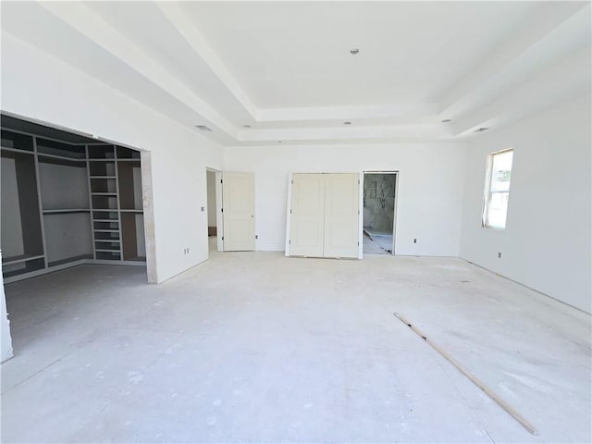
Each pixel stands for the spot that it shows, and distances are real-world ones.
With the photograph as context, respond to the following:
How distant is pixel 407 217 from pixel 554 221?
2553 mm

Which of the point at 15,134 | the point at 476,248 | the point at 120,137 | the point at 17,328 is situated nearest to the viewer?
the point at 17,328

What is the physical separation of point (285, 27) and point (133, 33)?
1347 millimetres

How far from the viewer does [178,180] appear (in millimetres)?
4305

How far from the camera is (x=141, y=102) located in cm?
332

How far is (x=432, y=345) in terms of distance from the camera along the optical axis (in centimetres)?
230

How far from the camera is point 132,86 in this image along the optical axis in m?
2.83

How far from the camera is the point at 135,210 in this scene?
4598 mm

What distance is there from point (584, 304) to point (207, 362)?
4386 millimetres

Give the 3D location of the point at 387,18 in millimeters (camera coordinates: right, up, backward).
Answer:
(800, 1790, -2174)

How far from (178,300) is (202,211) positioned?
229 cm

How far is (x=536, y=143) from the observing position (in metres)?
3.73

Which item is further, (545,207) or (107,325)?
(545,207)

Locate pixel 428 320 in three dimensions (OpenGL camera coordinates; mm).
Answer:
(1500, -1113, -2799)

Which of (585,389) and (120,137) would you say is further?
(120,137)

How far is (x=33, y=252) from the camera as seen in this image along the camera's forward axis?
4172mm

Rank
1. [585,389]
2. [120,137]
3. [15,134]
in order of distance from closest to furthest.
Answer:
1. [585,389]
2. [120,137]
3. [15,134]

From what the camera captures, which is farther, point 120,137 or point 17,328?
point 120,137

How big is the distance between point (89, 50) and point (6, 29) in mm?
472

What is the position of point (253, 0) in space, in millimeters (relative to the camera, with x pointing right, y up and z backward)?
(-337, 1771, -1980)

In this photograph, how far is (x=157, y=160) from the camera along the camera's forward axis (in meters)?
3.78

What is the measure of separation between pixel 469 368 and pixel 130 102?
464 cm

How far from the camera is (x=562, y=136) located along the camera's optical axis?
3330 mm
